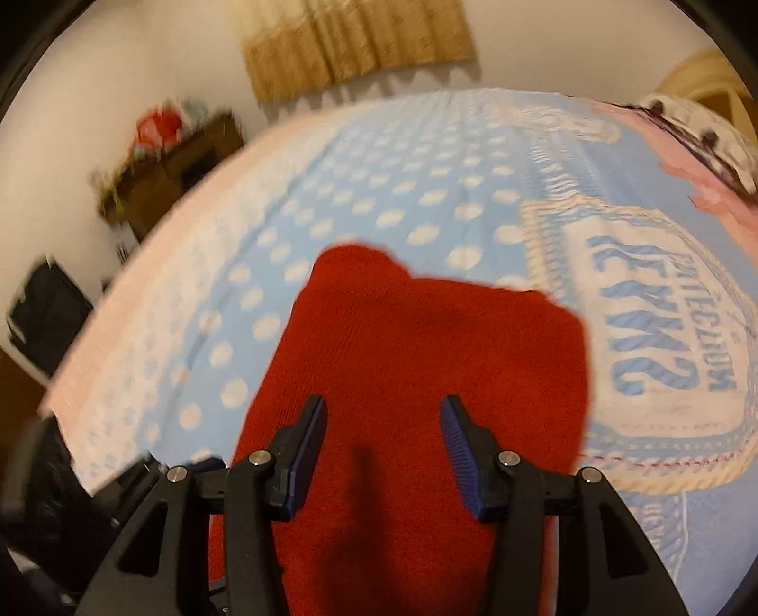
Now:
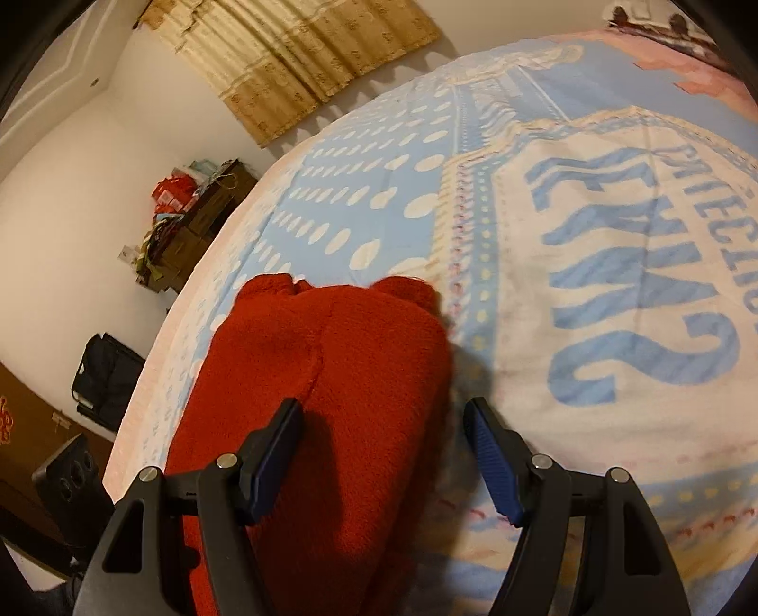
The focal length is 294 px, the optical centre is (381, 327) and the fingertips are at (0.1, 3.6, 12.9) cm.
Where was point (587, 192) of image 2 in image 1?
[629, 270]
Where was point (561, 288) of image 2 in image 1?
[612, 326]
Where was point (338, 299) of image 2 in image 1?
[496, 296]
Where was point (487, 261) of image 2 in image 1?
[570, 296]
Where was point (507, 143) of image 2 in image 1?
[570, 206]
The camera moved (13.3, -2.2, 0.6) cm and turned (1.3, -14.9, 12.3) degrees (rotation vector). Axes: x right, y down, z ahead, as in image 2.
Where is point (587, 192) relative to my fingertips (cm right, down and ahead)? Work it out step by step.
Match in image 1: (629, 270)
Lens distortion: too large to triangulate
Depth ~ 12.8 cm
Right of the camera ~ 12.2 cm
Down from the camera ~ -8.0 cm
Offset = (right, down, depth) - fingertips = (12.2, -8.0, 12.8) - (0.1, 3.6, 12.9) = (12.1, -11.6, -0.1) cm
Between the fingers? no
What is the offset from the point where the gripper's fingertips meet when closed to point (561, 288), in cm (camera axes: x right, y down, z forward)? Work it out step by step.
Match in image 1: (612, 326)
Lens distortion: too large to triangulate
Depth ~ 11.6 cm
Right of the camera ~ 8.3 cm
Down from the camera ~ -1.8 cm
Offset = (right, down, depth) - fingertips = (8.3, -1.8, 11.6) - (0.1, 3.6, 12.9) = (8.2, -5.4, -1.3) cm
Between the fingers? no
